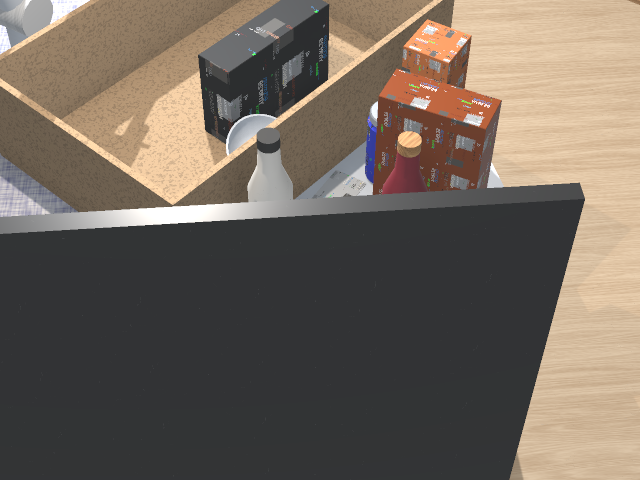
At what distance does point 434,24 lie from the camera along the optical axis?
160.3cm

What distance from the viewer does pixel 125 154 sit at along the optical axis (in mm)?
1697

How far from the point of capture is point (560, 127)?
289.6 centimetres

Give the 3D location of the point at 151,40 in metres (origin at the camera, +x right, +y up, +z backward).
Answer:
(-0.277, 0.327, -1.820)

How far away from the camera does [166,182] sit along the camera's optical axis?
1.66 meters

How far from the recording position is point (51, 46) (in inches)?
64.95

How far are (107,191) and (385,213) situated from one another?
2.100 feet

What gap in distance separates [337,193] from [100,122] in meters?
0.40

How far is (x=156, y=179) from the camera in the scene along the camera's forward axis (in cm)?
166.2

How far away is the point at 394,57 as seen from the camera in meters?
1.66

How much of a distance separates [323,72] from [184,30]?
10.33 inches

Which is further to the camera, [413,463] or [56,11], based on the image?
[56,11]

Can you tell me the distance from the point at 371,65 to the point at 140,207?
405 millimetres

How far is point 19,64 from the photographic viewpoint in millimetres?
1618

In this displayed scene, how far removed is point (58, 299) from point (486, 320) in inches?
16.39

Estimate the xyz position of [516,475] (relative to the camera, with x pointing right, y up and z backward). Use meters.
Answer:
(0.394, -0.472, -2.222)

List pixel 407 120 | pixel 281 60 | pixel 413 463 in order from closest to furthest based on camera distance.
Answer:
1. pixel 413 463
2. pixel 407 120
3. pixel 281 60

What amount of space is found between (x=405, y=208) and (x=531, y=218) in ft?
0.39

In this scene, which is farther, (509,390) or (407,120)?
(407,120)

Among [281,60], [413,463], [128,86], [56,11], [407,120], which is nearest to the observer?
[413,463]

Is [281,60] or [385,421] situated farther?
[281,60]

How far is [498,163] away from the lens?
2807 millimetres

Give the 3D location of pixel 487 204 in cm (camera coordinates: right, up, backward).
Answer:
(14.8, 3.1, -97.7)
